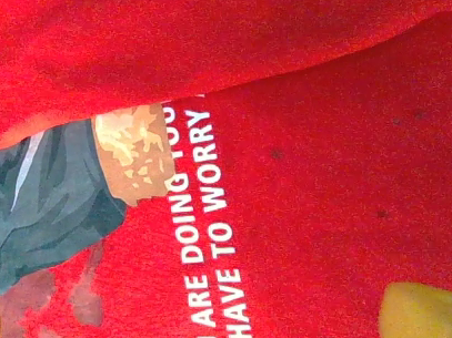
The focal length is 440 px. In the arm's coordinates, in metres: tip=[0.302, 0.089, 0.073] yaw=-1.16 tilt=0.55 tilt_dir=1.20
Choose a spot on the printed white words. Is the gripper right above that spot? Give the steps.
Printed white words: at (213, 241)
Where the gripper would land: (259, 231)
Offset right in the image ≈ -0.018 m
Offset up in the image ≈ -0.005 m
Image right, in the arm's axes = (cos(yaw), sin(yaw)) = (cos(-1.16), sin(-1.16)) = (0.399, -0.917)
Image up, in the arm's axes = (-sin(yaw), cos(yaw)) = (0.917, 0.399)
Move = offset right · image right + offset up · image up = -0.018 · (0.399, -0.917) + (-0.005) · (0.917, 0.399) = (-0.012, 0.015) m
New position = tip + move = (0.302, 0.089) + (-0.012, 0.015) = (0.290, 0.104) m
Distance to move = √((-0.012)² + 0.015²) = 0.019 m
Lined up (within 0.02 m)? 0.019 < 0.02, so yes
